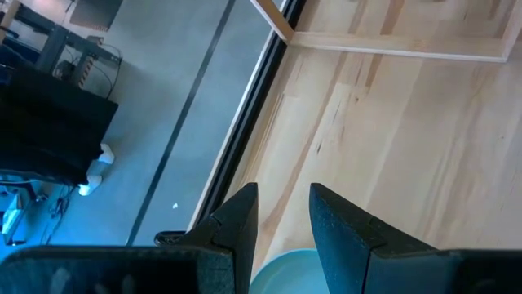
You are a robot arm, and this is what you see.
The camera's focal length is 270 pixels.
Question: Please give the horizontal and the vertical move that line up the jaws with the blue plate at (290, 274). Use a full sentence.
Answer: Getting the TCP in line with the blue plate takes 2.1 centimetres to the right and 18.1 centimetres down.

Question: What's the forward offset of the blue plate from the fingertips along the tool axis? Use a full sentence.
Answer: The remaining forward travel before the fingers are even with the blue plate is 13.6 centimetres.

